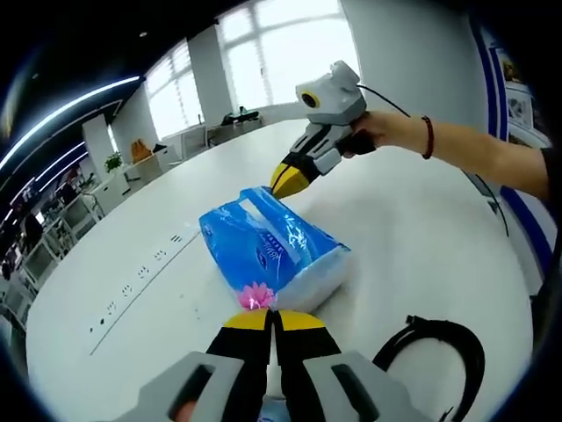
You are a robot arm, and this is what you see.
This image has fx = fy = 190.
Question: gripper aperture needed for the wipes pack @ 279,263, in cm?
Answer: 8.2 cm

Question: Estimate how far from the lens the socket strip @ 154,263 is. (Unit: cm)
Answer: 23.9 cm

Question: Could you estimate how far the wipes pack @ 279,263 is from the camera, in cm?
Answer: 13.0 cm

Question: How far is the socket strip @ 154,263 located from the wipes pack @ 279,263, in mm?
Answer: 227 mm

